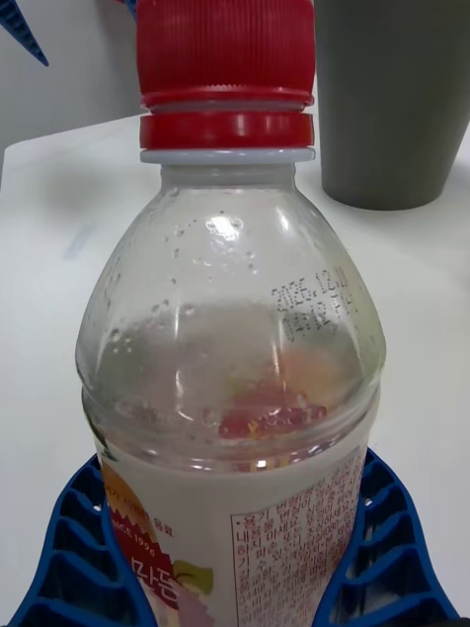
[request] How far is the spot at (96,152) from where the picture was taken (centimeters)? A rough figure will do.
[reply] Roughly 72 cm from the viewpoint.
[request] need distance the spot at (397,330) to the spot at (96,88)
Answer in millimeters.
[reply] I'd say 1344 mm.
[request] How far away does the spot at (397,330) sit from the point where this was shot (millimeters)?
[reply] Somewhere near 325 mm.
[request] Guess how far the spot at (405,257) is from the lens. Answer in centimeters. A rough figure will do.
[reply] 40 cm or so.
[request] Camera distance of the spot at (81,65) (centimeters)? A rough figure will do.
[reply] I'd estimate 121 cm.
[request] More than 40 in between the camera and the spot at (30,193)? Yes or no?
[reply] No
